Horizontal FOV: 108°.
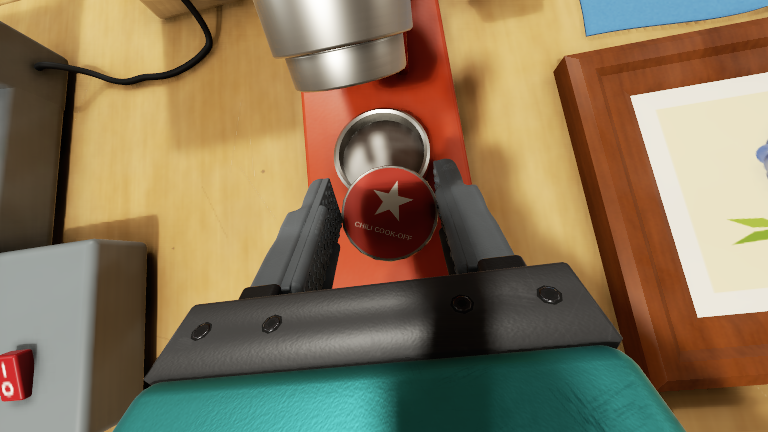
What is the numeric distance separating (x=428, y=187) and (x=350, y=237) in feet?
0.172

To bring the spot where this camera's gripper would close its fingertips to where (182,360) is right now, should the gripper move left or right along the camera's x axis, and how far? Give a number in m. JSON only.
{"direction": "left", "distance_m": 0.044}

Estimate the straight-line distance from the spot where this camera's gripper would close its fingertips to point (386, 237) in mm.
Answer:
25

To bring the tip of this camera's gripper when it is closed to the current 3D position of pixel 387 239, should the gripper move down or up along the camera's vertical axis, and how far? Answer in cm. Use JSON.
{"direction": "down", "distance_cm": 2.6}

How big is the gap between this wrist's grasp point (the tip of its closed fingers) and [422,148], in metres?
0.080

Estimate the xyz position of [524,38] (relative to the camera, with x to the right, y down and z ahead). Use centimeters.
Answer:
(12.2, -15.4, 24.3)

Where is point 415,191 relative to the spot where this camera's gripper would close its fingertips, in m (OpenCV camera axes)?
(0.017, -0.001, 0.005)

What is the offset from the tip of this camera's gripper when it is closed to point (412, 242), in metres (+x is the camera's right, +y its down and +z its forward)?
(0.015, 0.028, 0.001)

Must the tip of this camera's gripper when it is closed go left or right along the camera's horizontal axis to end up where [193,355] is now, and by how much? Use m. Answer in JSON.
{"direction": "left", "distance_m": 0.042}

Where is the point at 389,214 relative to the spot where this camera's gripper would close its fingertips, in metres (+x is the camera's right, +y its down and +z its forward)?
(0.003, 0.012, 0.005)

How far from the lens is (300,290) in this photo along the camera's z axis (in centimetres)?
8.9

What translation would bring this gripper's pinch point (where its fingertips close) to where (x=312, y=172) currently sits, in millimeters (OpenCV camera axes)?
(-59, -22, 76)

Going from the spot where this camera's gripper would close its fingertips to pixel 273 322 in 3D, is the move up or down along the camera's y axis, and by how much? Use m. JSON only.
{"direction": "down", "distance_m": 0.038}

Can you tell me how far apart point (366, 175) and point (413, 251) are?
5.2 centimetres

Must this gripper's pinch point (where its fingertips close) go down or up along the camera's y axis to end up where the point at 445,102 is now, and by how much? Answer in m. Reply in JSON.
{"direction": "up", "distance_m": 0.078}

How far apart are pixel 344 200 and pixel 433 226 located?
2.10 inches

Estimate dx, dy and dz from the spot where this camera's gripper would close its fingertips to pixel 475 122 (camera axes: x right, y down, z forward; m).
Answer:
(0.077, -0.066, 0.084)

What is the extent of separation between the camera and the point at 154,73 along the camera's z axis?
0.280 metres

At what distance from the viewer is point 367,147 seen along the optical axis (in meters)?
0.222

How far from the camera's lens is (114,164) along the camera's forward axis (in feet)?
0.907
